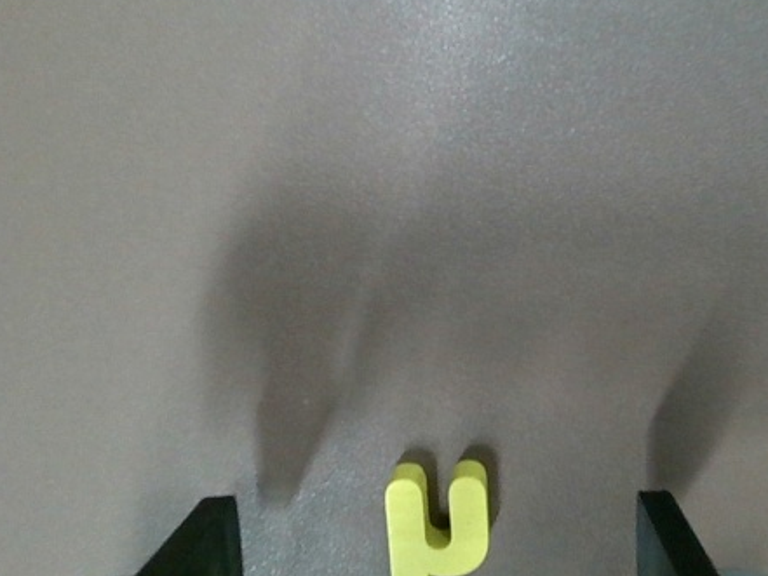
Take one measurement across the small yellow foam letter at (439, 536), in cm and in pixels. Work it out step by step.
True size: about 2.3 cm
Endpoints: (387, 539), (489, 534)
Size in pixels = sqrt((489 - 387)^2 + (539 - 534)^2) = 102 px
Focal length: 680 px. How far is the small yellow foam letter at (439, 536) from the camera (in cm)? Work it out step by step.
Distance = focal length * true size / size in pixels = 680 * 2.3 / 102 = 15.3 cm
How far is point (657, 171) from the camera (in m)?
0.147
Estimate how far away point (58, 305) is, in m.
0.153
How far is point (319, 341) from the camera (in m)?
0.154
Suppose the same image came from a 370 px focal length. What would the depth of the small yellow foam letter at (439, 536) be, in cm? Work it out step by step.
Distance = focal length * true size / size in pixels = 370 * 2.3 / 102 = 8.3 cm
